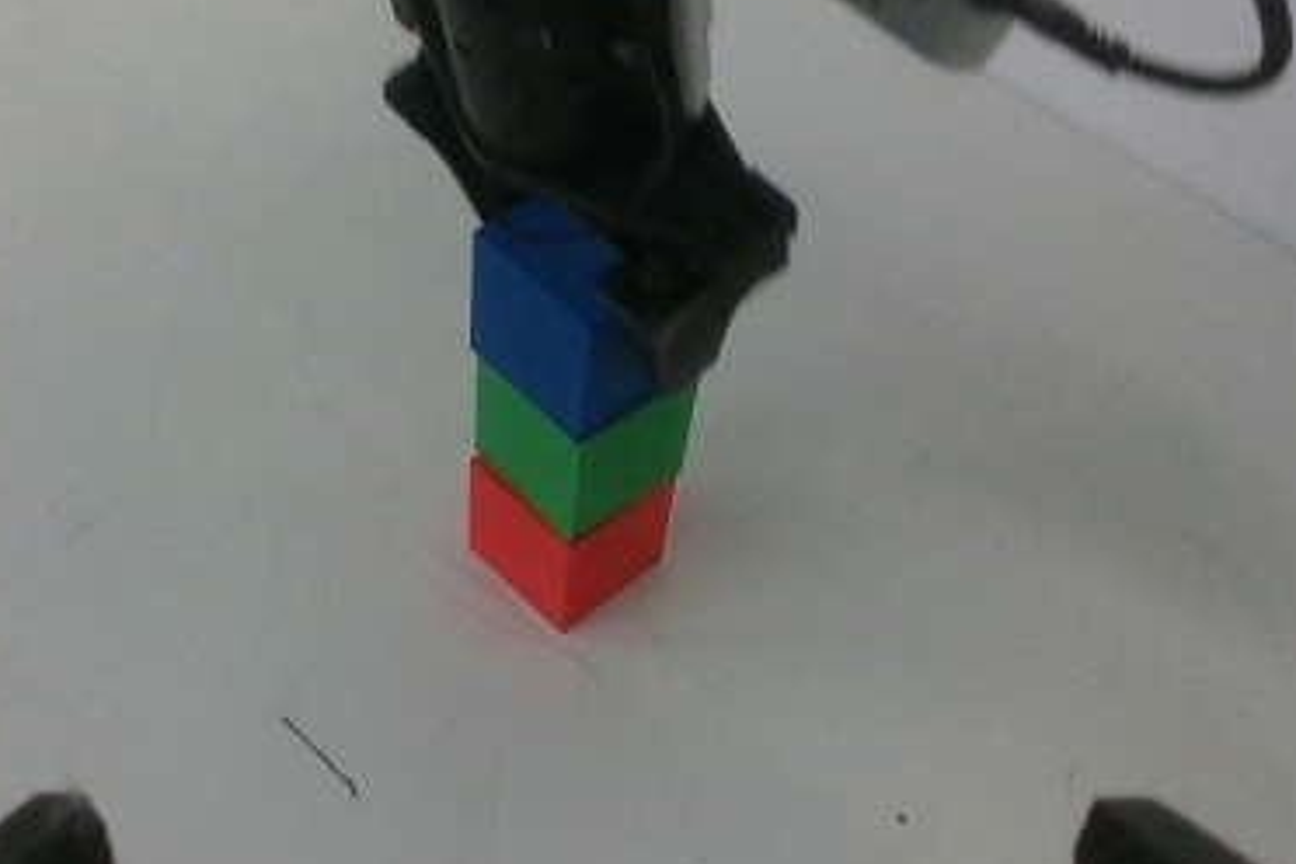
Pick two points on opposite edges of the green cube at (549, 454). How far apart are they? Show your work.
True size ≈ 6.7 cm
Endpoints: (477, 447), (682, 468)
Apparent size = √((682 - 477)² + (468 - 447)²) = 206 px
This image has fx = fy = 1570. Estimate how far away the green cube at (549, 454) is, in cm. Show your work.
Distance from the camera = focal length · true size / apparent size = 1570 · 6.7 / 206 = 51.1 cm
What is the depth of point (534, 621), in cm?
54.8
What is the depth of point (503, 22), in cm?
32.6
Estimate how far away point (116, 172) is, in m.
0.67
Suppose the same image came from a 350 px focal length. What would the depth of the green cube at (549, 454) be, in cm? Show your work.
Distance from the camera = focal length · true size / apparent size = 350 · 6.7 / 206 = 11.4 cm
